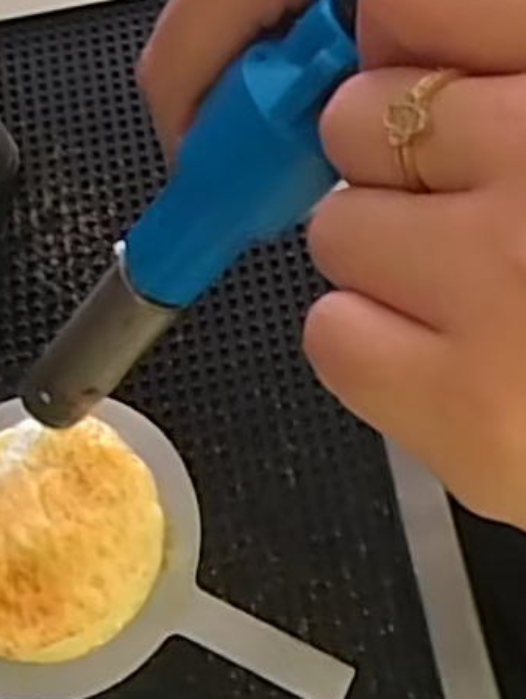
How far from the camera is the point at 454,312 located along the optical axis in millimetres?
131

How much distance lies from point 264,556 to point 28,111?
0.297m

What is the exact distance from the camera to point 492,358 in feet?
0.419

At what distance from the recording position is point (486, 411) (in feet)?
0.424

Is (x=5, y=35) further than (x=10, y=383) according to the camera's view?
Yes

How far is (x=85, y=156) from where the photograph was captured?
576 mm

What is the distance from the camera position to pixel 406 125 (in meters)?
0.139

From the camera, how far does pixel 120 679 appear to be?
0.335 m

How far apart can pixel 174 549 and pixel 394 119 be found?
23.3cm

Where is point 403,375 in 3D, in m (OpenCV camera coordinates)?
(0.019, 0.003, 0.136)

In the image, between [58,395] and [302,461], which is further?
[302,461]

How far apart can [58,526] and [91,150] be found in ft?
0.973

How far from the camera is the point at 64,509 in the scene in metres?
0.345

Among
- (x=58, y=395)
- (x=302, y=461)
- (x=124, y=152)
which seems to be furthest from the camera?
(x=124, y=152)

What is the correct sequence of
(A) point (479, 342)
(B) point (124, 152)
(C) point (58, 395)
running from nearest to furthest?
(A) point (479, 342) < (C) point (58, 395) < (B) point (124, 152)

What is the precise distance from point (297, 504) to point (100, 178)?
0.222 metres

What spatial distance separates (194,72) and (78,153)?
0.391 metres

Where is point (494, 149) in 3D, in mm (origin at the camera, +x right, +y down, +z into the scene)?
(32, -28, 132)

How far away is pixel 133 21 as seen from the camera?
1.973ft

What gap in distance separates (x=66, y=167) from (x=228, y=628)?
0.326 meters

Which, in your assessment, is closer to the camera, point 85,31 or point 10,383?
point 10,383

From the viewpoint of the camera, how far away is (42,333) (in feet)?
1.800

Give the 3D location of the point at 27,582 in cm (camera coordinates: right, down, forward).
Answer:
(-7.9, 7.7, 33.9)
